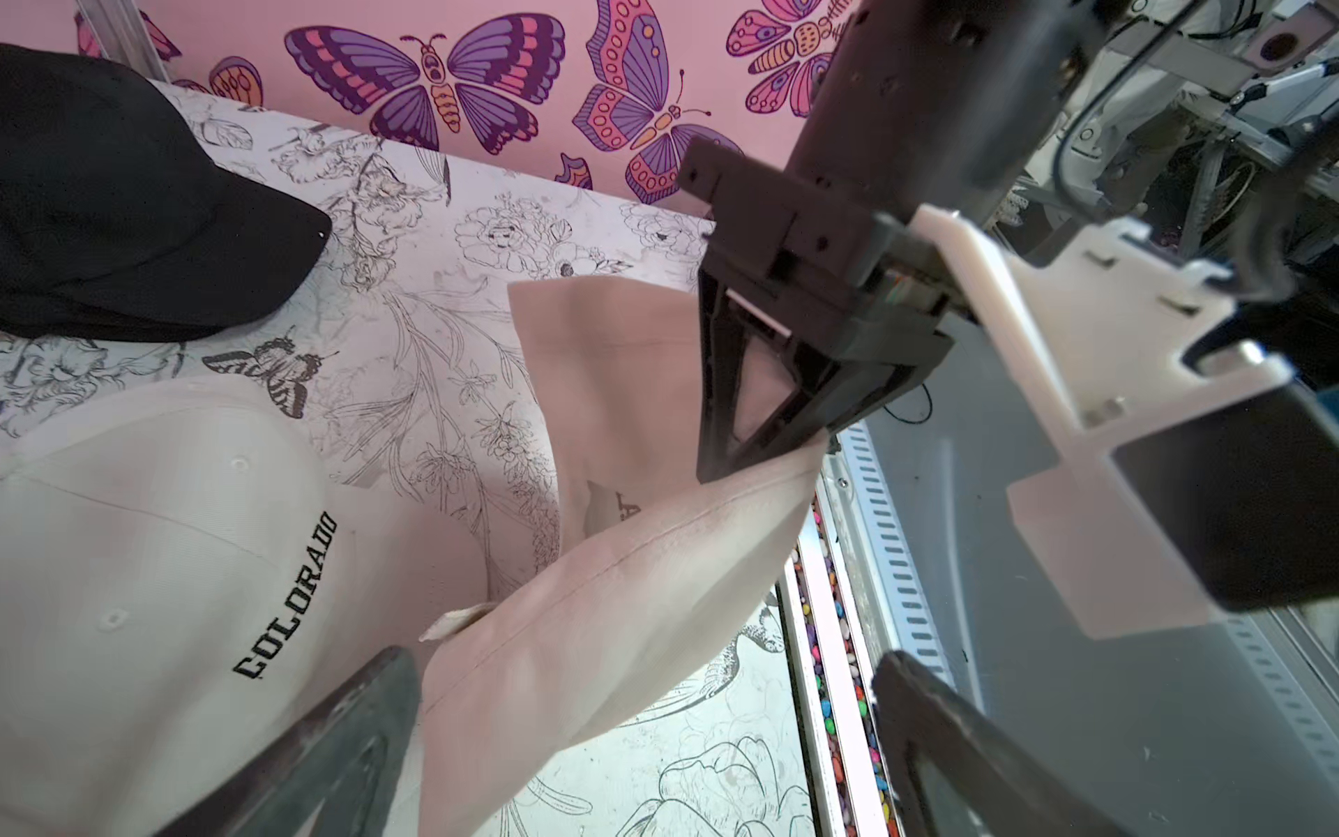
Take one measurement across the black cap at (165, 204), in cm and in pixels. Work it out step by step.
Actual span ≈ 17.3 cm
Edge pixels: (165, 98), (165, 340)
Apparent span = 340 - 98 = 242 px
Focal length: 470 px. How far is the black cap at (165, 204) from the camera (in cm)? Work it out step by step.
Depth = focal length * actual span / apparent span = 470 * 17.3 / 242 = 33.6 cm
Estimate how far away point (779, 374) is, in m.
0.162
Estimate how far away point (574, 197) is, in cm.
61.1
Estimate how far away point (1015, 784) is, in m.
0.064
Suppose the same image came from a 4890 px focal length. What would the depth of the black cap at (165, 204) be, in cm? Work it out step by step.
Depth = focal length * actual span / apparent span = 4890 * 17.3 / 242 = 349.6 cm
